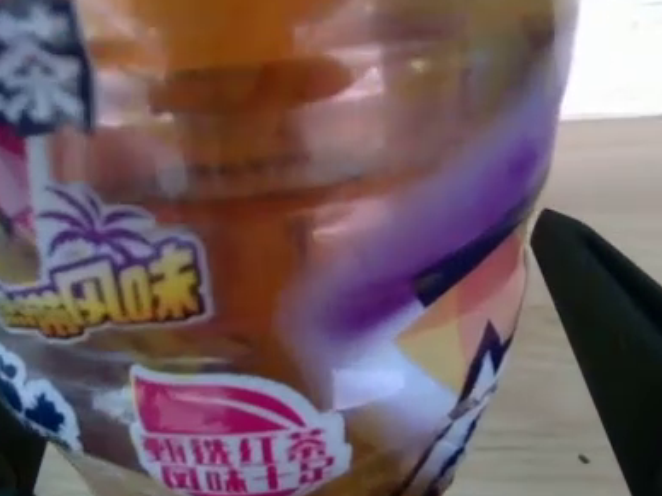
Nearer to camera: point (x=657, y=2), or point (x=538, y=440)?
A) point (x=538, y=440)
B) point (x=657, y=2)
A) point (x=538, y=440)
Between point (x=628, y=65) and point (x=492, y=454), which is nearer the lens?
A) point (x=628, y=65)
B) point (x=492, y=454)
B) point (x=492, y=454)
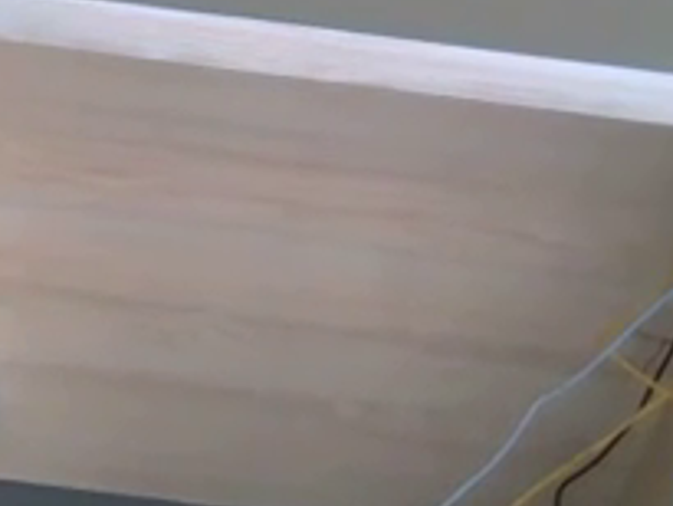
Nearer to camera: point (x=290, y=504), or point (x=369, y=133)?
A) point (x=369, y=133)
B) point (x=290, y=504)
A) point (x=369, y=133)
